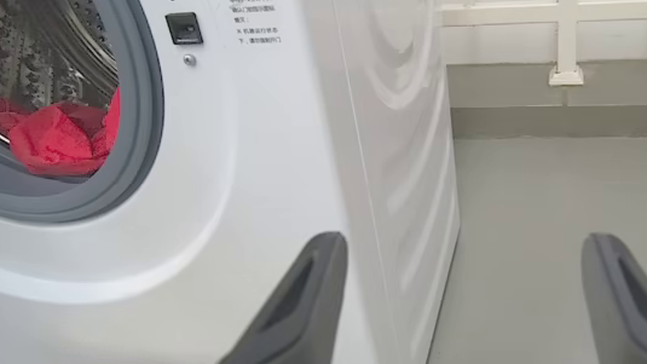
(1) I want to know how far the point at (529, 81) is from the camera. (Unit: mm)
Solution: 1284 mm
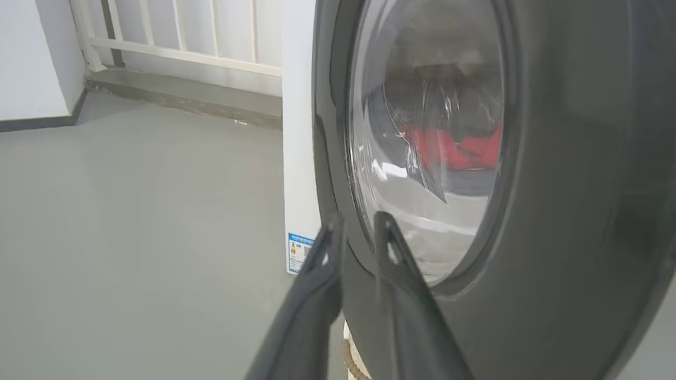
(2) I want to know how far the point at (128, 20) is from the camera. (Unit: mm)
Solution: 1609 mm
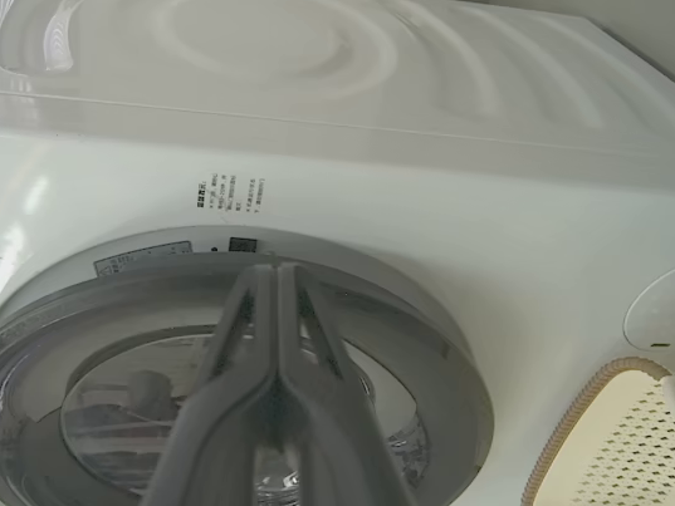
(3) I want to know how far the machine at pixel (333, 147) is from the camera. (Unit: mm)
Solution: 446 mm
